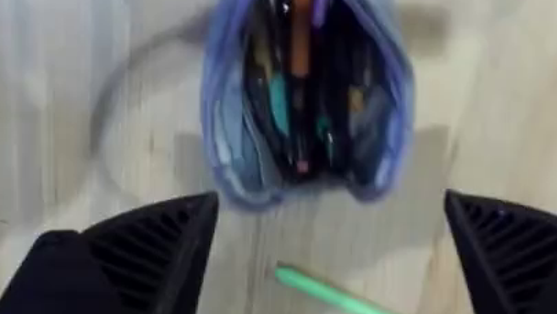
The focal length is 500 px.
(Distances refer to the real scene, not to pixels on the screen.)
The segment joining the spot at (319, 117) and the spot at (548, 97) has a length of 17.0 centimeters.
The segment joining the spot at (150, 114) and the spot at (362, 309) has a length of 21.5 centimeters.
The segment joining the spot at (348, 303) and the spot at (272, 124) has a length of 16.6 centimeters.
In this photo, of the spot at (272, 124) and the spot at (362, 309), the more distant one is the spot at (362, 309).
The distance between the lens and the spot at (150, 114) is 34.4 centimeters.
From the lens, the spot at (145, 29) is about 32.7 centimeters away.
